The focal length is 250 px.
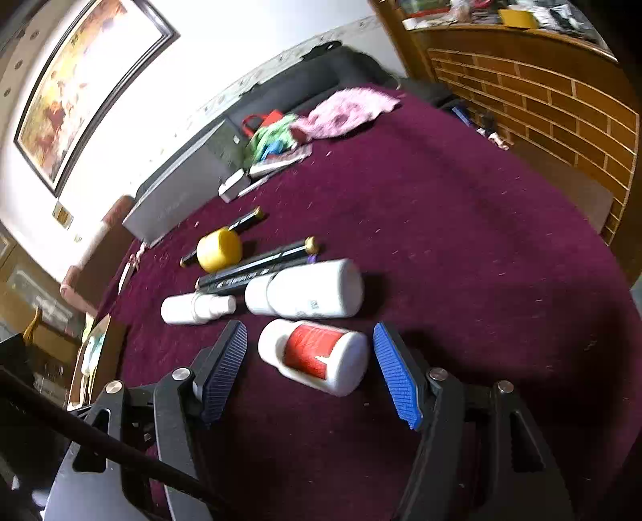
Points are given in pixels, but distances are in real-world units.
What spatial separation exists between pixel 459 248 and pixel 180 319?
0.24 meters

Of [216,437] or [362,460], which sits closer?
[362,460]

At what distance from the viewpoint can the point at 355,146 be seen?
0.918 feet

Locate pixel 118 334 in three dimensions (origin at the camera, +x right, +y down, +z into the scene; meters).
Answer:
(-0.313, 0.118, 0.306)

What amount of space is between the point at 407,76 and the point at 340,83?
448 millimetres

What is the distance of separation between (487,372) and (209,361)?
12.3 centimetres

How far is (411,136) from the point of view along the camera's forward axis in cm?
23.0

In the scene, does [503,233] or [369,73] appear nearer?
[503,233]

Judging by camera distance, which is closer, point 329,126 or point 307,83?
point 329,126

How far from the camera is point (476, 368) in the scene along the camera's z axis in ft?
0.30

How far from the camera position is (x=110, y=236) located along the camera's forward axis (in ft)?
4.18

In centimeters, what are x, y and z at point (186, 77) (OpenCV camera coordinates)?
(-77.5, -117.9, 109.9)

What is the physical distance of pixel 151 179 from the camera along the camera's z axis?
1.40 metres

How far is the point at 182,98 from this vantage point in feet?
3.91

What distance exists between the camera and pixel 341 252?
0.19 metres

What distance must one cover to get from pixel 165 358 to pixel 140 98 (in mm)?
1797

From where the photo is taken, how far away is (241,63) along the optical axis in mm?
1108

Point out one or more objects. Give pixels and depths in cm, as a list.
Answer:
- pink cloth (345, 110): 29.9 cm
- slim white bottle (197, 309): 20.4 cm
- yellow tape roll (220, 249): 22.9 cm
- large white bottle (307, 295): 13.9 cm
- red label (307, 344): 11.5 cm
